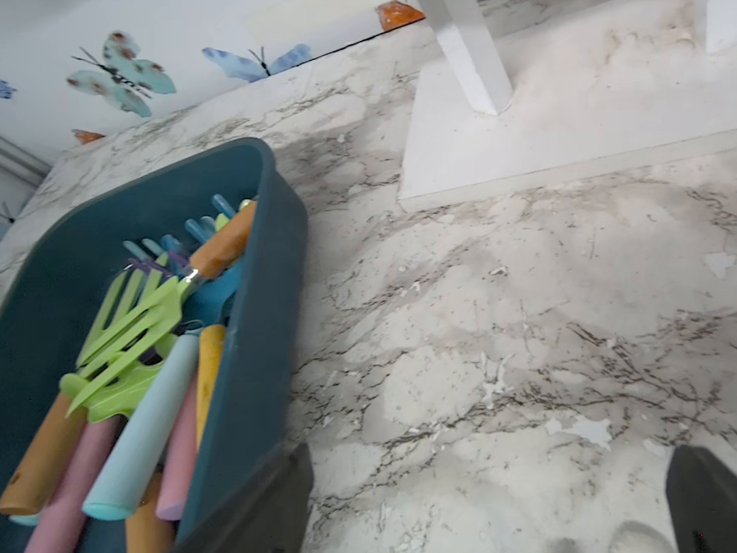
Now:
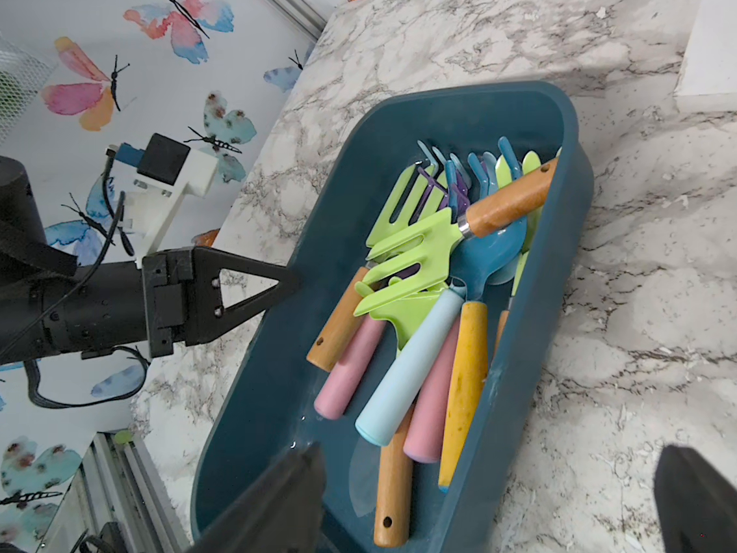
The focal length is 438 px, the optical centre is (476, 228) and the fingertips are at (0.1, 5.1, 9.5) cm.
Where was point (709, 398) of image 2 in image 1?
[452, 463]
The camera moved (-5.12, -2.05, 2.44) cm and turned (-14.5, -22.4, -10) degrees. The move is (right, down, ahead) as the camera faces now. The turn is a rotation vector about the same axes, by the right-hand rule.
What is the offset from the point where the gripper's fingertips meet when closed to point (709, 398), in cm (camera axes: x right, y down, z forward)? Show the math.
In image 1: (452, 463)
Lens distortion: small
With the camera's turn undone = (452, 463) rotated by (14.5, 22.4, 10) degrees = (593, 348)
Shift in x = 593 - 709 = -116 px
Pixels from centre = 593 - 476 = 117 px
Depth = (focal length · move right - pixels from centre · move ahead) / shift = (438 · (-5.12) - 117 · 2.44) / (-116) = (-2242.56 - 285.48) / (-116) = -2528.04 / (-116) = 21.8 cm
Right of the camera ≈ 11.7 cm
Down from the camera ≈ 7.9 cm
From the fingertips = (right, down, depth) - fingertips = (11.7, 7.9, 21.8) - (0.1, 5.1, 9.5) = (11.6, 2.8, 12.3) cm
Would closing now pinch that exact spot? no
